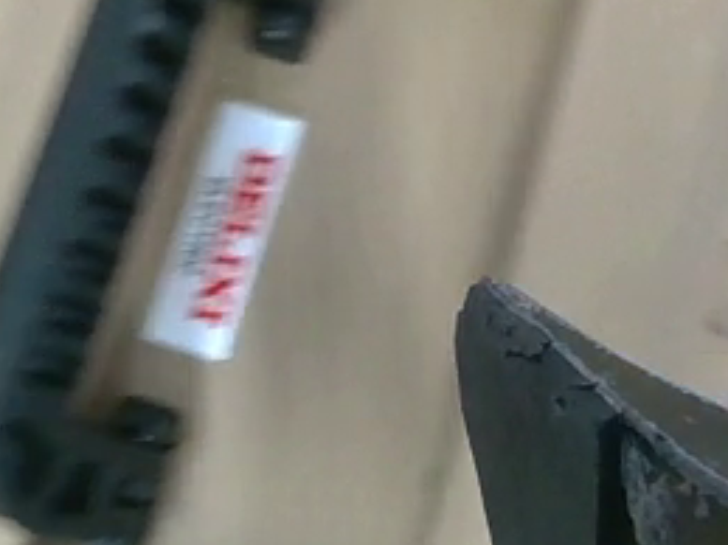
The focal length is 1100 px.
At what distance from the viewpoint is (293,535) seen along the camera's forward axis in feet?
0.759

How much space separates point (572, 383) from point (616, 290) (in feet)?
0.434

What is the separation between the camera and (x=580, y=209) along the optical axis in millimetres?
241

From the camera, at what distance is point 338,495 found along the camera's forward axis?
0.233m

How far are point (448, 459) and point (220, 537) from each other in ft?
0.164

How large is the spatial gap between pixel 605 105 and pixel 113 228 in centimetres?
11.1

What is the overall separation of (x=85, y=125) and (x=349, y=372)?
8.2 cm

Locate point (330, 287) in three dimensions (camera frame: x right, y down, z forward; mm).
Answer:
(-8, 3, 249)

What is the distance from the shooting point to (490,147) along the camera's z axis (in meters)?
0.251

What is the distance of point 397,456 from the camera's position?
0.236 meters

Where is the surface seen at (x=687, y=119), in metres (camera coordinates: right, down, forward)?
(0.069, -0.033, 0.245)

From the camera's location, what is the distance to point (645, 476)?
0.310ft

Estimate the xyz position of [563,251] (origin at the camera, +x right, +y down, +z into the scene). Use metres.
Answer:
(0.041, -0.005, 0.239)

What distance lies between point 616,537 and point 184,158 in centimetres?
17.2

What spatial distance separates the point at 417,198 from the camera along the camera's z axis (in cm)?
25.2

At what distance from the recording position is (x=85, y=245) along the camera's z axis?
0.194 m

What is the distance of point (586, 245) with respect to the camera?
0.787 feet

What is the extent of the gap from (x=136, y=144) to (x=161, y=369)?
0.065m
